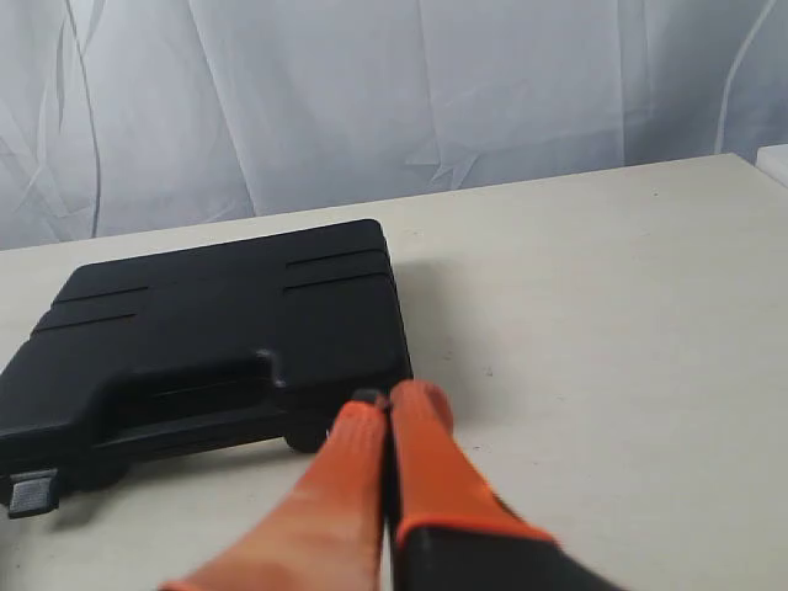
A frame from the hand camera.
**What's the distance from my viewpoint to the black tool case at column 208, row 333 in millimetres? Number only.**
405

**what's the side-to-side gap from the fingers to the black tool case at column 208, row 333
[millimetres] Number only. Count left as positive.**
119

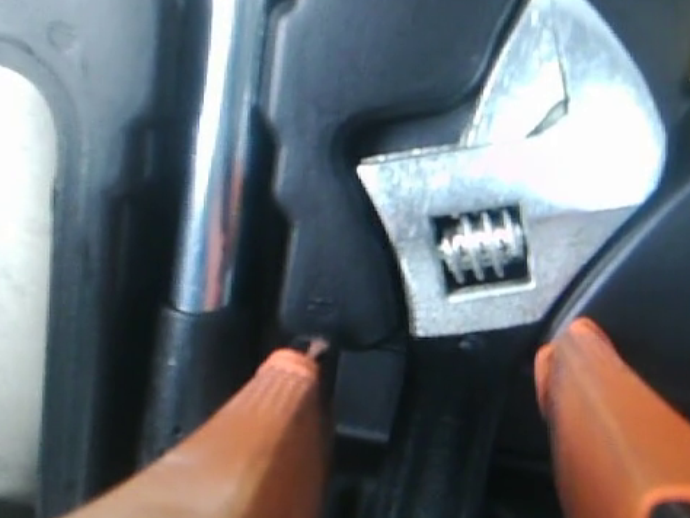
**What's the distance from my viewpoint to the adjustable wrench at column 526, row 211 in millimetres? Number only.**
105

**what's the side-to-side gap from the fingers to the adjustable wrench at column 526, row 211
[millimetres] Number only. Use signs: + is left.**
-11

